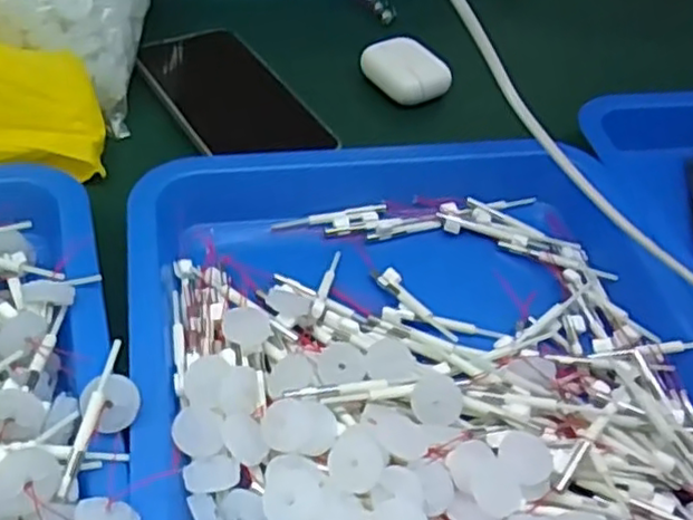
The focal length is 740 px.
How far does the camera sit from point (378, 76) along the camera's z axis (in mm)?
493

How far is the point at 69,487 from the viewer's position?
25.7 cm

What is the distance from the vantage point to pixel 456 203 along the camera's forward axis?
42.2cm

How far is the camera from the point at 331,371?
317mm

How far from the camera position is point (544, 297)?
1.254 feet

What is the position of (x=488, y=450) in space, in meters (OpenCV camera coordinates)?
(0.056, 0.075, 0.291)

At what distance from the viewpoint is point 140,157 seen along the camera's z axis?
0.442 meters

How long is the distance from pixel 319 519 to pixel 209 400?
6.6 cm

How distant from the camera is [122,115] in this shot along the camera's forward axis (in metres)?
0.450

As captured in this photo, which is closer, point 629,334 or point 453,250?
point 629,334

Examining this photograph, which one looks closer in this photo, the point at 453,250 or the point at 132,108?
the point at 453,250

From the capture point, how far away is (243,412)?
0.296 m

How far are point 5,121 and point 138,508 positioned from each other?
0.250 meters

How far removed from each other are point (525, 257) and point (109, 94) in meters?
0.261

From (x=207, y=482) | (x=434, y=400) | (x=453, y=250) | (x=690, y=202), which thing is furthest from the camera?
(x=690, y=202)

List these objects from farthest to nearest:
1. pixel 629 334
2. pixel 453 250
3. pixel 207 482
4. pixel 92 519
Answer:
1. pixel 453 250
2. pixel 629 334
3. pixel 207 482
4. pixel 92 519

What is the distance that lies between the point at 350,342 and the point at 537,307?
0.101 metres

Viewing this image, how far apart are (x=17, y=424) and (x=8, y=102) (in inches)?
8.42

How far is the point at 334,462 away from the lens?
278 millimetres

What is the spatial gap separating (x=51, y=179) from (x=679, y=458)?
1.037 ft

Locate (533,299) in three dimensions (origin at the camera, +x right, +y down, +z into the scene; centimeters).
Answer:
(9.5, 2.0, 37.8)

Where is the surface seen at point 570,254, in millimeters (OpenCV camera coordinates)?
(119, -3, 395)
